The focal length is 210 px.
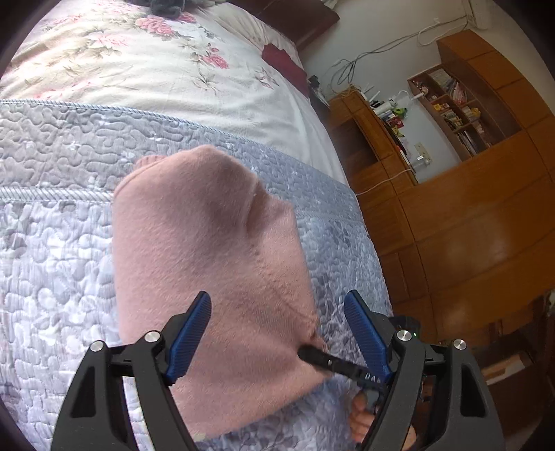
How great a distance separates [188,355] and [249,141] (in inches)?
15.80

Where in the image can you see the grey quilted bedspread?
(52, 243)

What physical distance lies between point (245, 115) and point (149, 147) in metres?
0.261

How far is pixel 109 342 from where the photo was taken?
0.129 meters

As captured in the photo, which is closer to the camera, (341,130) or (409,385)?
(409,385)

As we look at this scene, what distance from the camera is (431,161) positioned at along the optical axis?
1.637 meters

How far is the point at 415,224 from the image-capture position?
4.188 ft

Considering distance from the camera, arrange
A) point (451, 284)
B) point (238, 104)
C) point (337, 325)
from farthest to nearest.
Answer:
point (451, 284)
point (238, 104)
point (337, 325)

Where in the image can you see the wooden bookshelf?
[461, 115]

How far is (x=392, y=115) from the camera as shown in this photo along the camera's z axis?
179.5 centimetres

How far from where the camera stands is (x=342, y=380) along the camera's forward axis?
30.5cm

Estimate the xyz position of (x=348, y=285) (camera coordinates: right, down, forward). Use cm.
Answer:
(15.3, 10.8, 43.7)

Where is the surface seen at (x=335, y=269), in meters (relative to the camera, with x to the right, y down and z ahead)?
(0.118, 0.069, 0.420)

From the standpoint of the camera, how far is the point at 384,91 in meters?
1.680

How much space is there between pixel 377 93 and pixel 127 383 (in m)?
2.575

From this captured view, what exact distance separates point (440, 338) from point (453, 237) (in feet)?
2.359

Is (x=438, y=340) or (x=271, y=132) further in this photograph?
(x=438, y=340)

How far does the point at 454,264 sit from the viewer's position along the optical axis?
3.440 ft

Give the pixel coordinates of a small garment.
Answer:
[207, 263]

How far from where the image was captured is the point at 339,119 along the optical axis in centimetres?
172.5
